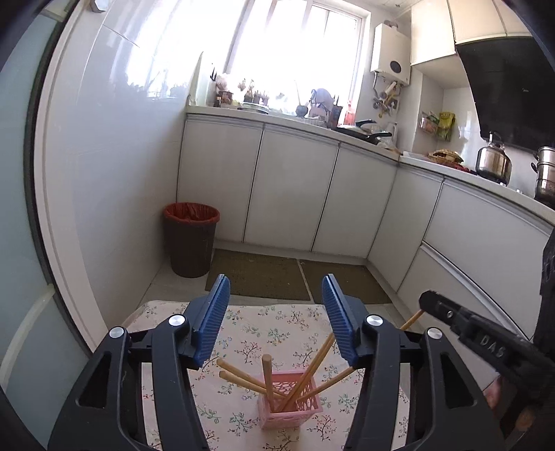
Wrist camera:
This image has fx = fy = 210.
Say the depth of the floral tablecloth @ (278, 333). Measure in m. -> 0.437 m.
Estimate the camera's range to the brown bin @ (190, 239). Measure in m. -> 0.856 m.
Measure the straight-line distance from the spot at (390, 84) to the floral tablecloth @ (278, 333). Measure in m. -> 1.909 m.
